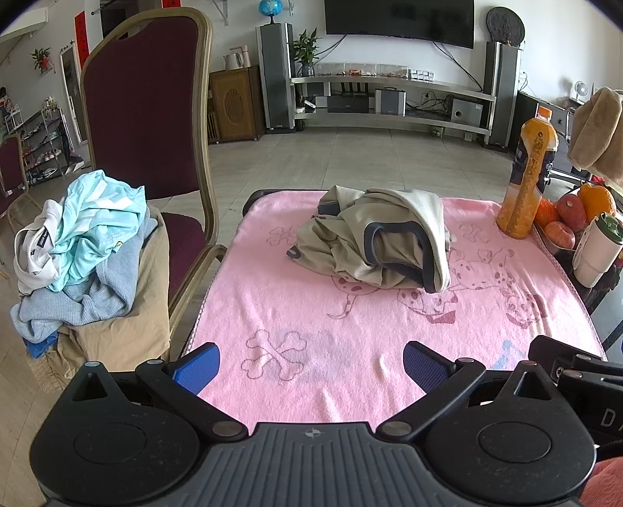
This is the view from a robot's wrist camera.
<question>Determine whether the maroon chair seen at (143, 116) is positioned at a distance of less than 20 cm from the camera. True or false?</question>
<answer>False.</answer>
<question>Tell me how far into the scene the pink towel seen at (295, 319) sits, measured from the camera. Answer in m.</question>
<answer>Roughly 0.413 m.</answer>
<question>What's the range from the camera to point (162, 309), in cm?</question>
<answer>Roughly 36.7 cm.</answer>
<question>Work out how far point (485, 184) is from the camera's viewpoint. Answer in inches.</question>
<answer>Roughly 60.4 in.</answer>
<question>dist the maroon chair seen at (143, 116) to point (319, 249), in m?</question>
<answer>Roughly 0.474 m.</answer>
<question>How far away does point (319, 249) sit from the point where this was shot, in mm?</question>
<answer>Roughly 487 mm.</answer>
